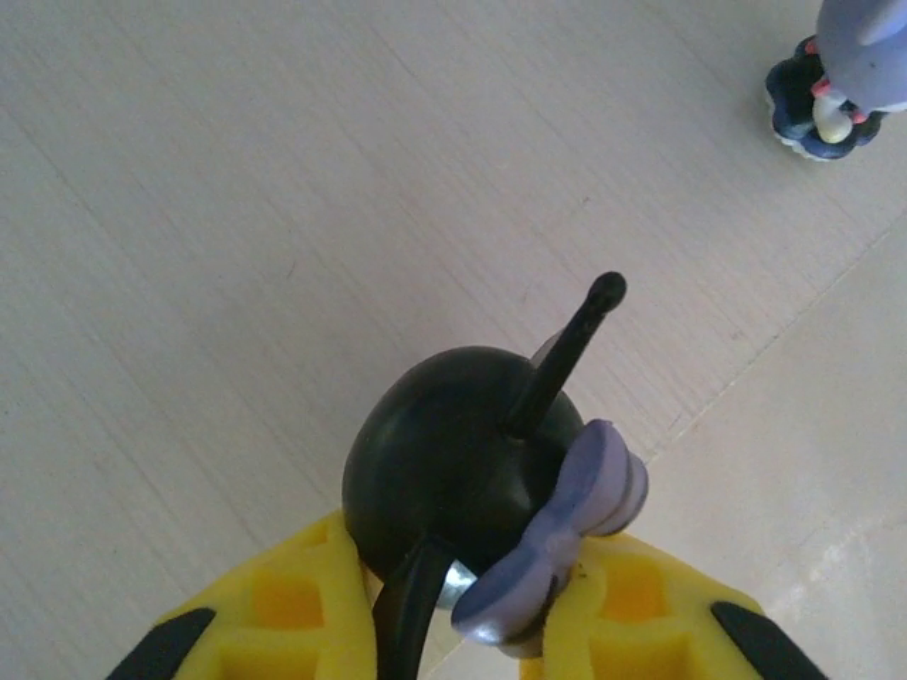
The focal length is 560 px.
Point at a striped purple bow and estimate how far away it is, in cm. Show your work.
Location: (603, 480)
Edge pixels: (484, 644), (626, 449)
Apparent span = sqrt((626 - 484)**2 + (644 - 449)**2) = 241 px
Actual span ~ 3.0 cm
Depth = focal length * actual span / apparent span = 560 * 3.0 / 241 = 7.0 cm
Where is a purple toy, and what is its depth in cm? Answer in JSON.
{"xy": [842, 81], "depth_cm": 10.8}
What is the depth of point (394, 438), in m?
0.079
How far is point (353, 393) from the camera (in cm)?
11.9
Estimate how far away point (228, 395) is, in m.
0.117
